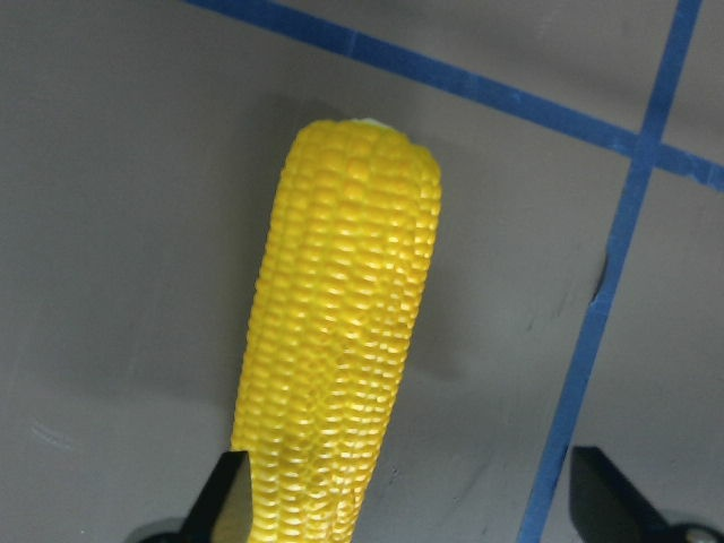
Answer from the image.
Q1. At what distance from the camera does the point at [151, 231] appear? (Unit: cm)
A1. 18 cm.

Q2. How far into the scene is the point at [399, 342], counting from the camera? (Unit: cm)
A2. 15 cm.

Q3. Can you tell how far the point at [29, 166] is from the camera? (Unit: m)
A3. 0.17 m.

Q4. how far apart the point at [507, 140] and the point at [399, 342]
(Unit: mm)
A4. 90 mm.

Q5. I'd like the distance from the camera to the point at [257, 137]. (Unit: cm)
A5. 18 cm.

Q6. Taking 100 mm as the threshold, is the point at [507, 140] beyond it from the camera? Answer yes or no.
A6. Yes.

